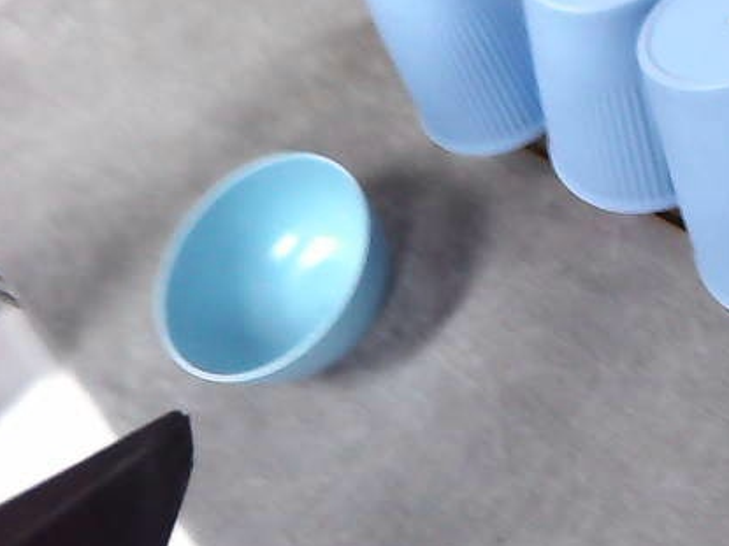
Q1. I need the blue bowl at <276, 269> lined up with the gripper without moving the gripper. Should I move it left or right, as it appears in the image? Format: JSON
A1. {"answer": "right"}

Q2. After a forward step of 0.2 meters, would the gripper's fingertips sit beyond the blue bowl at <276, 269>? Format: JSON
A2. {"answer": false}

